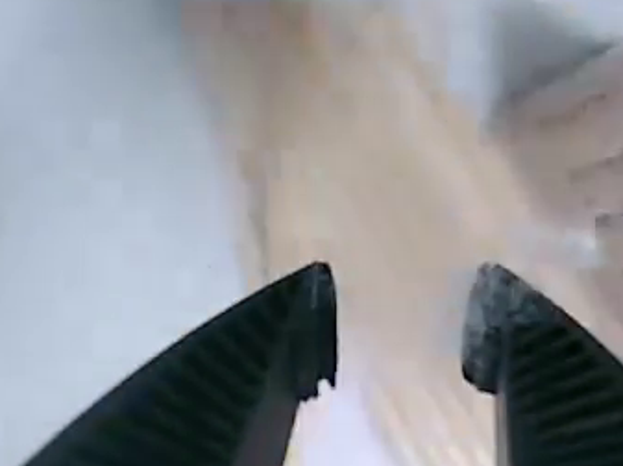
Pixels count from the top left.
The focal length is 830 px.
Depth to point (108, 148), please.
Roughly 23.8 cm.
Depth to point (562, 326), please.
Roughly 11.7 cm.
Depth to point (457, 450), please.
Roughly 24.7 cm.
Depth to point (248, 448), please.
Roughly 9.9 cm.
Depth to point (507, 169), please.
Roughly 25.9 cm.
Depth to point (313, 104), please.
Roughly 25.0 cm.
